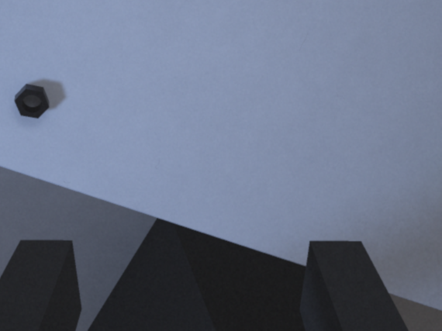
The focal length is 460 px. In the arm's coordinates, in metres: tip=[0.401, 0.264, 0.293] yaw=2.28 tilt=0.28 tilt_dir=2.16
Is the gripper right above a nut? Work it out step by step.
Nut: at (28, 109)
Going straight down, the gripper lands at: (90, 16)
Gap right in the image ≈ -0.047 m
Gap up in the image ≈ -0.057 m
Image right, in the arm's axes = (cos(yaw), sin(yaw)) = (cos(2.28), sin(2.28)) = (-0.651, 0.759)
Image up, in the arm's axes = (-sin(yaw), cos(yaw)) = (-0.759, -0.651)
Move = gap right × image right + gap up × image up = -0.047 × (-0.651, 0.759) + (-0.057) × (-0.759, -0.651) = (0.074, 0.001) m
Target = tip + move = (0.401, 0.264) + (0.074, 0.001) = (0.475, 0.265) m
Distance to move = √(0.074² + 0.001²) = 0.074 m
Lined up (within 0.02 m)? 0.074 ≥ 0.02, so no
